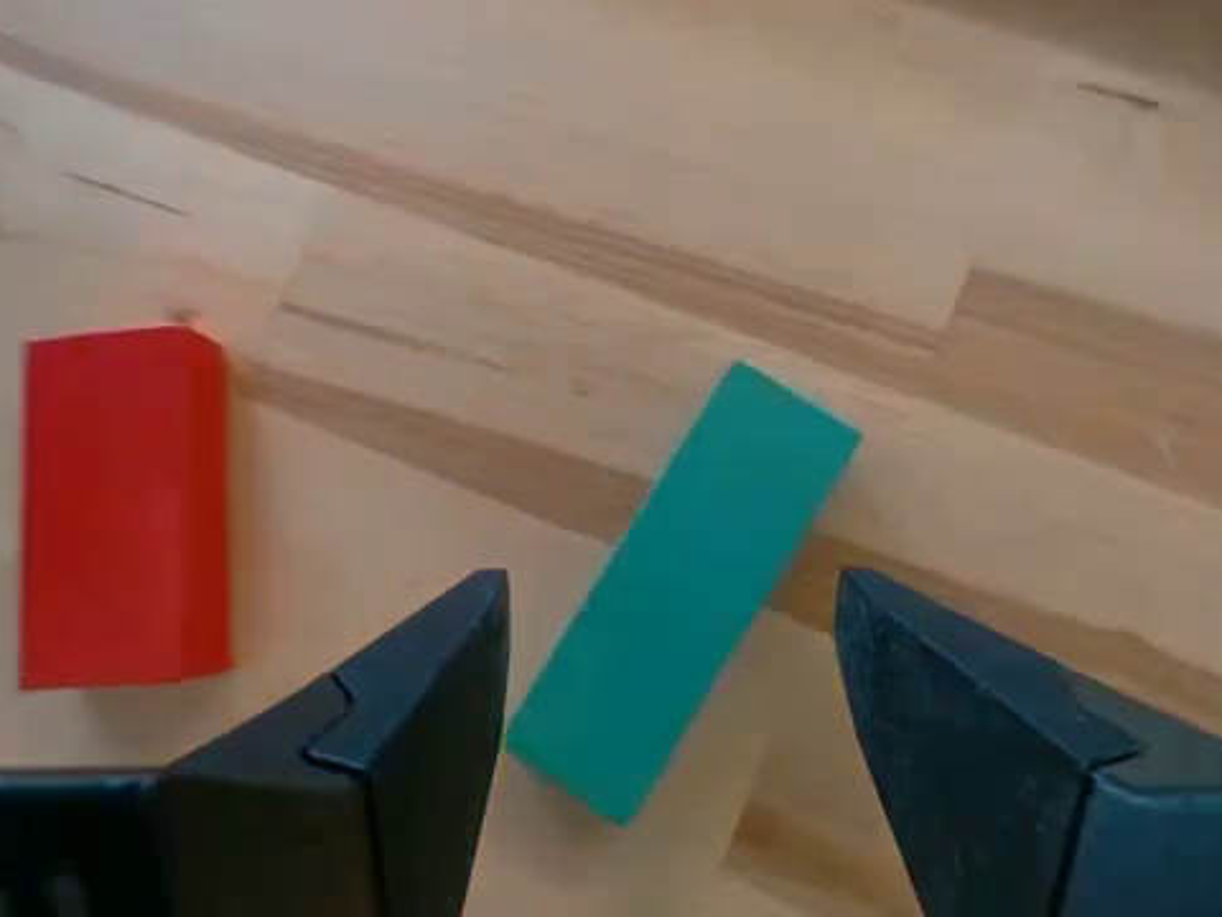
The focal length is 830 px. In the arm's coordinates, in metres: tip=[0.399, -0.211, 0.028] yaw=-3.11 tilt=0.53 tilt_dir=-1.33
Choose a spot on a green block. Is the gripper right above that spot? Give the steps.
Green block: at (759, 459)
Spot straight below the gripper: (687, 600)
Gap right in the image ~ 0.012 m
Gap up in the image ~ 0.023 m
Image right, in the arm's axes = (cos(yaw), sin(yaw)) = (cos(-3.11), sin(-3.11)) = (-1.000, -0.032)
Image up, in the arm's axes = (-sin(yaw), cos(yaw)) = (0.032, -1.000)
Move = gap right * image right + gap up * image up = 0.012 * (-1.000, -0.032) + 0.023 * (0.032, -1.000) = (-0.011, -0.023) m
Target = tip + move = (0.399, -0.211) + (-0.011, -0.023) = (0.388, -0.234) m
Length of the move = sqrt((-0.011)**2 + (-0.023)**2) = 0.025 m
Lined up (within 0.02 m)? 0.025 >= 0.02, so no
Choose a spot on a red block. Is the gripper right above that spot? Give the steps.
Red block: at (126, 622)
Spot straight below the gripper: (687, 600)
Gap right in the image ~ -0.094 m
Gap up in the image ~ -0.005 m
Image right, in the arm's axes = (cos(yaw), sin(yaw)) = (cos(-3.11), sin(-3.11)) = (-1.000, -0.032)
Image up, in the arm's axes = (-sin(yaw), cos(yaw)) = (0.032, -1.000)
Move = gap right * image right + gap up * image up = -0.094 * (-1.000, -0.032) + (-0.005) * (0.032, -1.000) = (0.094, 0.008) m
Target = tip + move = (0.399, -0.211) + (0.094, 0.008) = (0.493, -0.203) m
Length of the move = sqrt(0.094**2 + 0.008**2) = 0.094 m
Lined up (within 0.02 m)? 0.094 >= 0.02, so no
